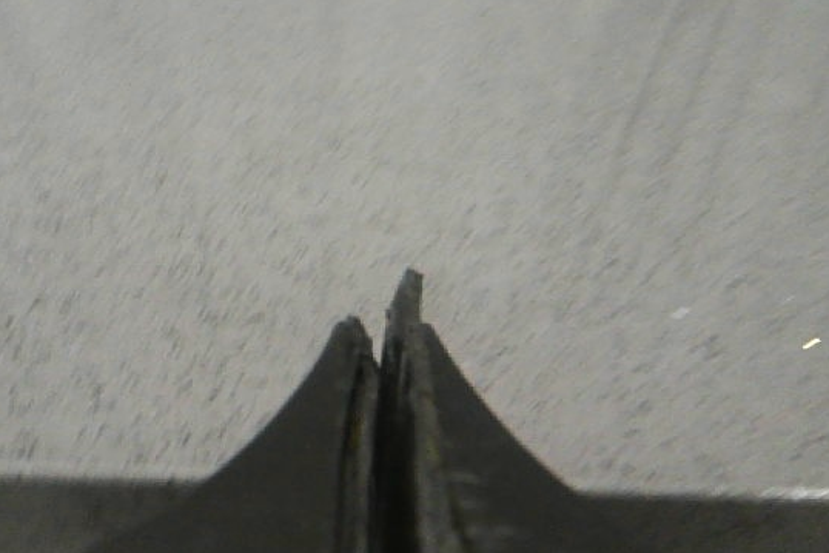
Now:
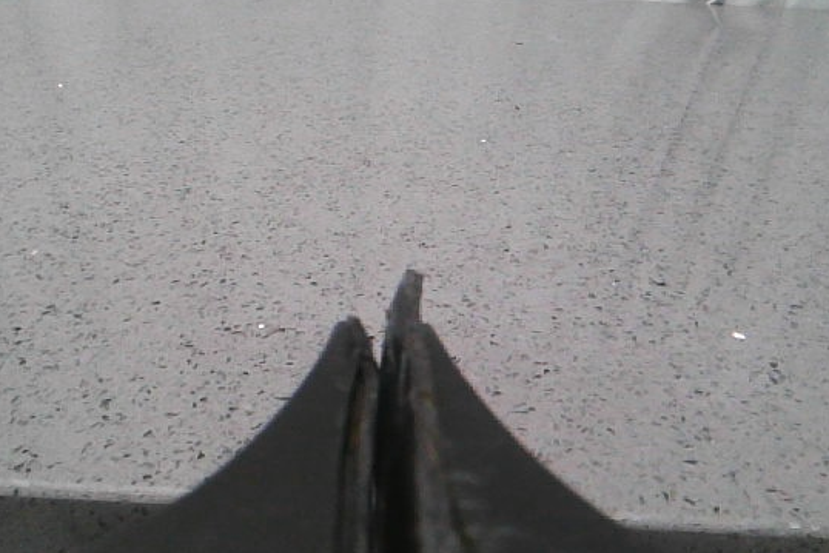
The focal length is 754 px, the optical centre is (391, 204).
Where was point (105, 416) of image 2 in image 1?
[97, 402]
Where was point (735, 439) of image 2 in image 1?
[670, 411]
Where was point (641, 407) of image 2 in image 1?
[587, 384]
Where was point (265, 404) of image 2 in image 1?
[247, 386]
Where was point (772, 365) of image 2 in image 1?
[707, 342]
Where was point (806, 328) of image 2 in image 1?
[740, 306]
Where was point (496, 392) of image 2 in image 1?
hidden
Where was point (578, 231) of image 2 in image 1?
[537, 212]
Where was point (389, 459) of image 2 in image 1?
on the gripper
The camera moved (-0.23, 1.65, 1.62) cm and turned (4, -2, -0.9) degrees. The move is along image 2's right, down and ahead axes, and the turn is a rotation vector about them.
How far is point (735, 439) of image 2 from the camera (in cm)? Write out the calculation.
Same point in image 1: (670, 411)
Lens distortion: small
With the camera's turn undone = (670, 411) rotated by (-4, 2, 0.9) degrees = (703, 477)
Shift in y = 477 - 439 = 38 px
Pixels from centre = 477 - 204 = 273 px
Depth = (focal length * move down - pixels from centre * move ahead) / shift = (754 * 1.65 - 273 * 1.62) / 38 = (1244.1 - 442.26) / 38 = 801.84 / 38 = 21.1 cm
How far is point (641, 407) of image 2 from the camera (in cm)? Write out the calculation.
Same point in image 1: (587, 384)
Lens distortion: small
With the camera's turn undone = (587, 384) rotated by (-4, 2, 0.9) degrees = (616, 446)
Shift in y = 446 - 407 = 39 px
Pixels from centre = 446 - 204 = 242 px
Depth = (focal length * move down - pixels from centre * move ahead) / shift = (754 * 1.65 - 242 * 1.62) / 39 = (1244.1 - 392.04) / 39 = 852.06 / 39 = 21.8 cm
